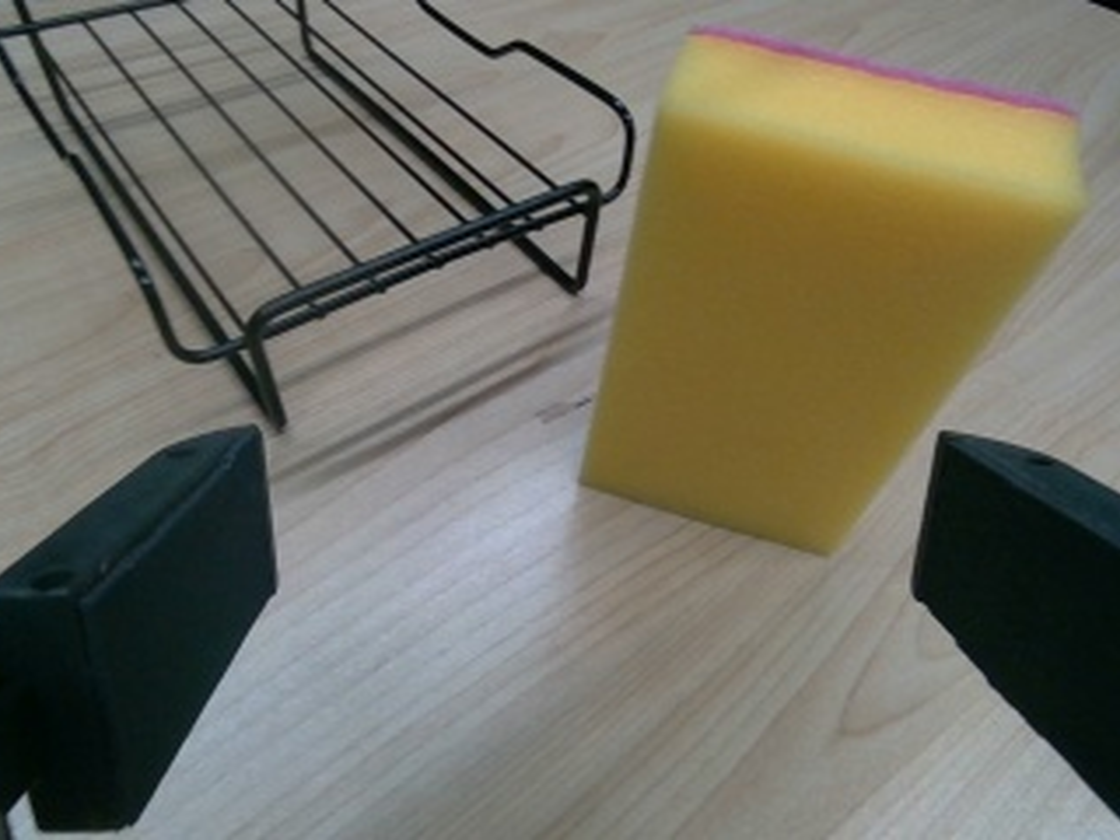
If the camera turned away from the sponge by mistake, from which edge of the view would the sponge leave, left or right?

right

Which half of the photo would you search to find the part of the rack at (306,194), left or right?

left

If the wrist turned the camera toward the sponge, would it be turning right or left?

right

